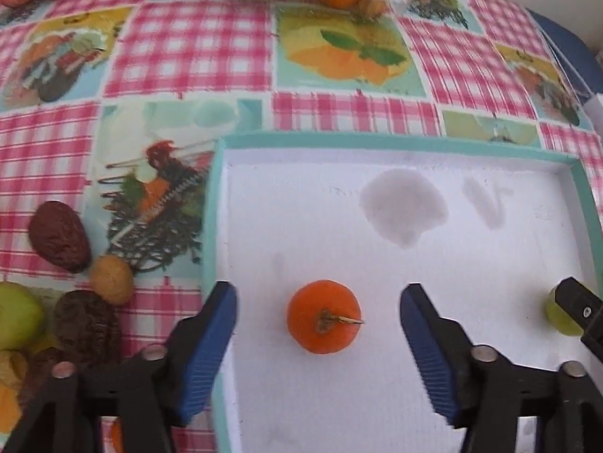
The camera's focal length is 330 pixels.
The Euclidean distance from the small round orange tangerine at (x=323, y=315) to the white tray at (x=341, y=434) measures 3.0 inches.
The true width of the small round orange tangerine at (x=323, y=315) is 1.3 inches.
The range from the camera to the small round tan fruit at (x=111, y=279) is 5.3 inches.
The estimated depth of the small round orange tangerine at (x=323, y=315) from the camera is 5.4 inches.
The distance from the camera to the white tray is 5.6 inches.
